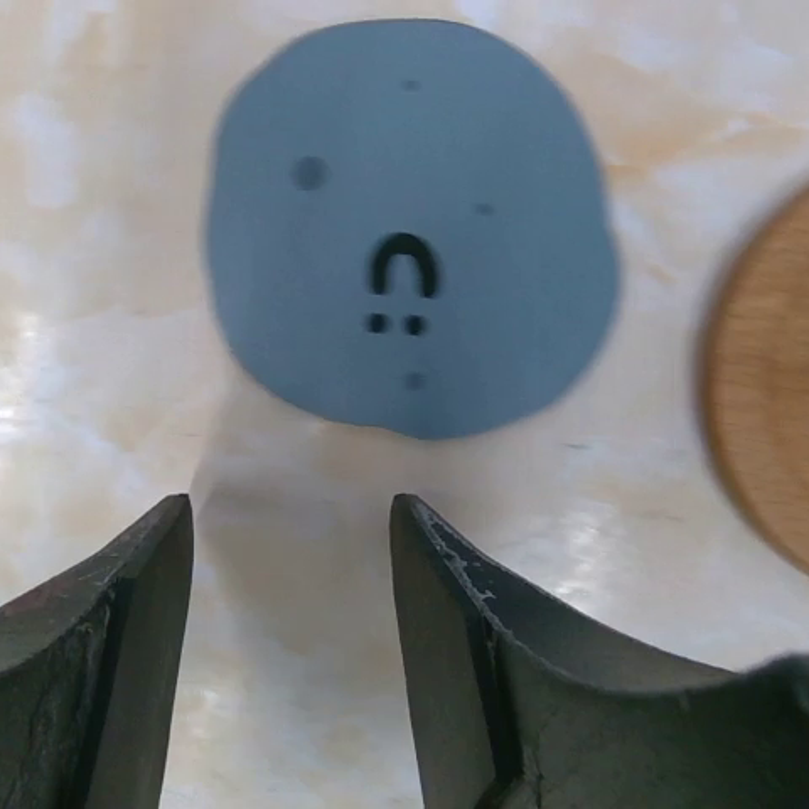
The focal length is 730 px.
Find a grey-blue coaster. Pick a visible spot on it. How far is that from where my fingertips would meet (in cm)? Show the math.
Where the fingertips would meet: at (291, 510), depth ≈ 14.9 cm
Grey-blue coaster: at (412, 257), depth ≈ 14.9 cm
Forward = object depth - fingertip depth = 14.9 - 14.9 = 0.0 cm
Right of the fingertips ≈ 2.5 cm
Down from the fingertips ≈ -5.2 cm
Total distance = √(forward² + right² + down²) = √(0.0² + 2.5² + (-5.2)²) = 5.8 cm
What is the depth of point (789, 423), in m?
0.139
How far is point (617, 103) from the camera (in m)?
0.145
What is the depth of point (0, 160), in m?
0.159
